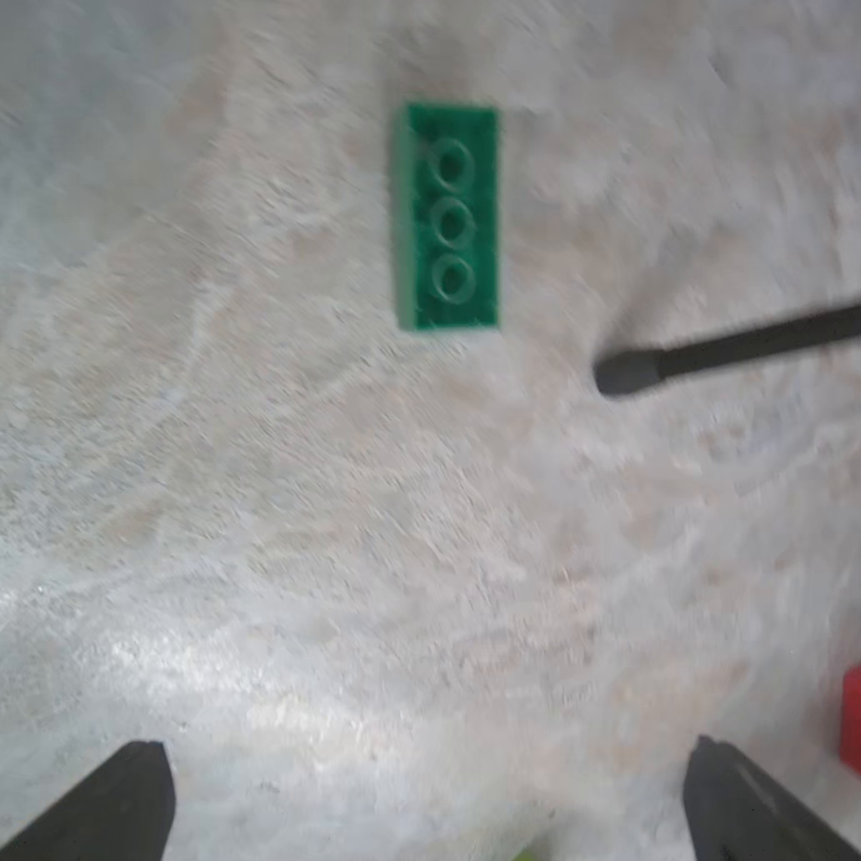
Input: Planning a pinch grasp: is the dark green brick at (x=445, y=137) narrower than the 0.9 inches finger gap?
A) Yes B) No
Output: B)
